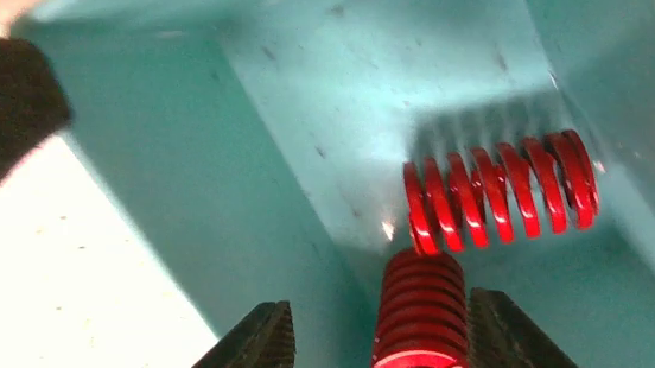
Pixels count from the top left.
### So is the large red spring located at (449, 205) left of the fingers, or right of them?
right

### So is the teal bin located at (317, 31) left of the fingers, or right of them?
left

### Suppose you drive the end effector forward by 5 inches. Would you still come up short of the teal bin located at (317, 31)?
nope

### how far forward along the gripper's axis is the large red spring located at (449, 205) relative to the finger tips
approximately 1.6 inches

